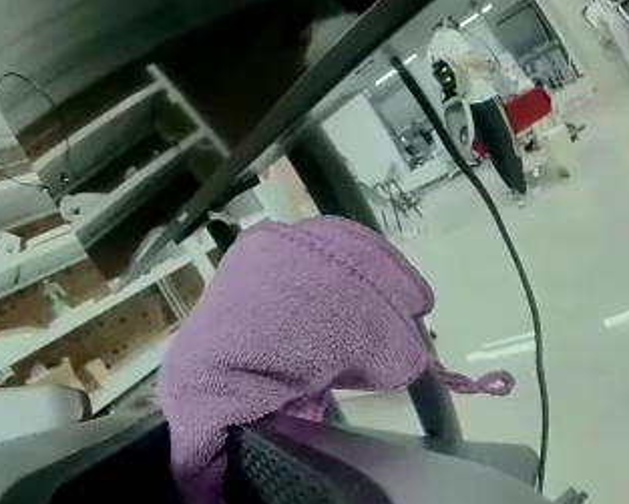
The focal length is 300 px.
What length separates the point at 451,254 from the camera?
2.567 meters

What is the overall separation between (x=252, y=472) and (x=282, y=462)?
1.8 centimetres

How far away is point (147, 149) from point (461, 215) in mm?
3534

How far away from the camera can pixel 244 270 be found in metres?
0.101

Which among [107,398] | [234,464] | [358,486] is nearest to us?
[358,486]

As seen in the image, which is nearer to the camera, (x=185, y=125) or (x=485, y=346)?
(x=185, y=125)

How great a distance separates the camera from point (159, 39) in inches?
6.34

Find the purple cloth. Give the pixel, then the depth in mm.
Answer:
[294, 314], 98 mm

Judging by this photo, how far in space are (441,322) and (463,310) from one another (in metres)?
0.143

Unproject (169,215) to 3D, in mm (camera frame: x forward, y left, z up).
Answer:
(287, 147, 39)

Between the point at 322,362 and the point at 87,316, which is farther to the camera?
the point at 87,316

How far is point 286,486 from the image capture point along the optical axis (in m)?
0.070

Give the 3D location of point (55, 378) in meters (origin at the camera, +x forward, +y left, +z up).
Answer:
(0.961, 1.114, -0.593)

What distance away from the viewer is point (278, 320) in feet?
0.315

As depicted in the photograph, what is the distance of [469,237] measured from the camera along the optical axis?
8.820ft

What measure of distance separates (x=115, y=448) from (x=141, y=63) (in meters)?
0.245

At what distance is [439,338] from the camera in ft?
5.403

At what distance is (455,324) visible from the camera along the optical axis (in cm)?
169.4
